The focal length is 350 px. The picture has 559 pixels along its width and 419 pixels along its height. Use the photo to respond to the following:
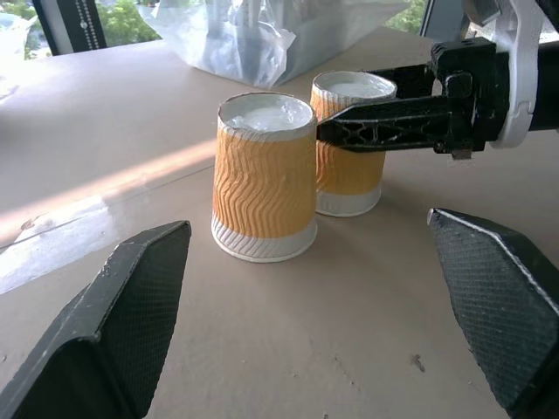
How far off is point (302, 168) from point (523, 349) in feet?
0.471

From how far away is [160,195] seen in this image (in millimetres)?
269

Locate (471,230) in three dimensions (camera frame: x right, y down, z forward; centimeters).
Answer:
(4.6, 0.5, 8.2)

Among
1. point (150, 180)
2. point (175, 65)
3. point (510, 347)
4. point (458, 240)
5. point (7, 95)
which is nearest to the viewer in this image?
point (510, 347)

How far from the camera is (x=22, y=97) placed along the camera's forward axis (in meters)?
0.406

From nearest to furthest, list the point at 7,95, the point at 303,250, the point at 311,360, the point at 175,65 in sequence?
the point at 311,360, the point at 303,250, the point at 7,95, the point at 175,65

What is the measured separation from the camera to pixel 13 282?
201mm

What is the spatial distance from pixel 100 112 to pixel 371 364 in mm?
377

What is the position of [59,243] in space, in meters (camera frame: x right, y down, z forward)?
(-0.146, 0.022, 0.225)

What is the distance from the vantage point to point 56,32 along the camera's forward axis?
83.7cm

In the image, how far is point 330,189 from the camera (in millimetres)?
243

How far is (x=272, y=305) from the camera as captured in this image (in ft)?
0.634

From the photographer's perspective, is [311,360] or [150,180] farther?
[150,180]

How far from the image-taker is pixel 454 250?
90 millimetres

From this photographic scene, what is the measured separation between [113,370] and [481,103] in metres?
0.197

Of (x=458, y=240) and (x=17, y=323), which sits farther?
(x=17, y=323)

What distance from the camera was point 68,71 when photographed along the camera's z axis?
1.562 ft

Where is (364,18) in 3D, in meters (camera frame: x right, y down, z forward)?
(0.138, -0.314, 0.555)

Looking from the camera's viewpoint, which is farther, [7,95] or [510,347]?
[7,95]

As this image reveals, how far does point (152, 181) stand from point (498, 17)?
255 mm

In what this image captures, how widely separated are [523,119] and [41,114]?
441mm

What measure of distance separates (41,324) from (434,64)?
10.27 inches

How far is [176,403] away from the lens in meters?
0.152
